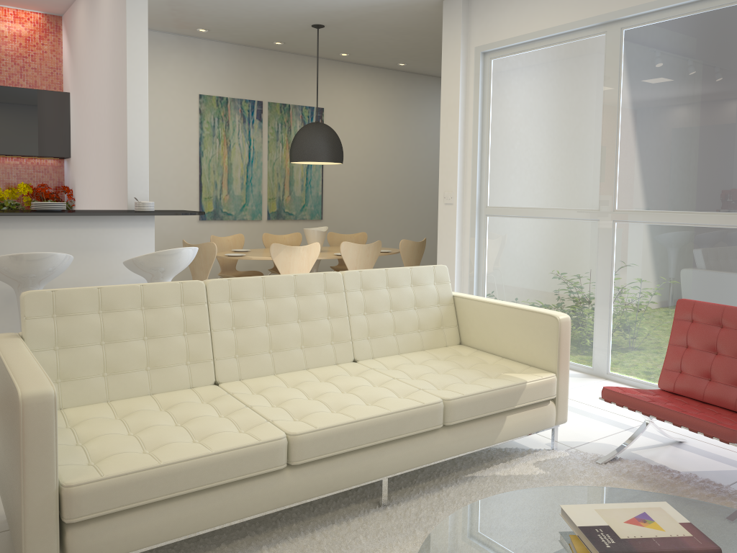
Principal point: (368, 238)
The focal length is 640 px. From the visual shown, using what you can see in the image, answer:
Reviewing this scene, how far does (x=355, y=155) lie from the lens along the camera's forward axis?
8946 mm

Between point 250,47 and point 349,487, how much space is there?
6.49 m

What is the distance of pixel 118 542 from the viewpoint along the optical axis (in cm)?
205

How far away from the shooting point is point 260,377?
122 inches

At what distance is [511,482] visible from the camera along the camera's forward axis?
9.84 feet

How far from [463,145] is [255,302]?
3.27 meters

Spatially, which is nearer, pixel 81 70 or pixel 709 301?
pixel 709 301

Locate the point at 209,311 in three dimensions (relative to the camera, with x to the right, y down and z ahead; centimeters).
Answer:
(-76, 35, 304)

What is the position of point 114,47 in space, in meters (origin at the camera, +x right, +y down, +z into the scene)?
(-1.99, -1.50, 4.99)

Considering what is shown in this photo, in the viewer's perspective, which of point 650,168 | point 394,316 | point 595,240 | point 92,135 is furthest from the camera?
point 92,135

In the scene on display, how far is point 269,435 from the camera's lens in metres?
2.38

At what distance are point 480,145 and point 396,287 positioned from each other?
2.51 m

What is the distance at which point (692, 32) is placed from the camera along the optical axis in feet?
13.8

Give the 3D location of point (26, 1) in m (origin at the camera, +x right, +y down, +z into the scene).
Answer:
(-3.36, -2.32, 6.25)

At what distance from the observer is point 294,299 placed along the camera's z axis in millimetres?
3317

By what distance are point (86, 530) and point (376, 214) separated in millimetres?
7395

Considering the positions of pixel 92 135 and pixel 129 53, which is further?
pixel 92 135

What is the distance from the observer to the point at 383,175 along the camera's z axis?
30.3ft

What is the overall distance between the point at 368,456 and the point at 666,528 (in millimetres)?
1217

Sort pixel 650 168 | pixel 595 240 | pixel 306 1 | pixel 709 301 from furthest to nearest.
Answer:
pixel 306 1
pixel 595 240
pixel 650 168
pixel 709 301

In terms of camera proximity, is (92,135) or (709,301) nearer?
(709,301)

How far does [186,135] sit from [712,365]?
6.11 meters

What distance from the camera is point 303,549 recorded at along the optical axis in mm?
2400
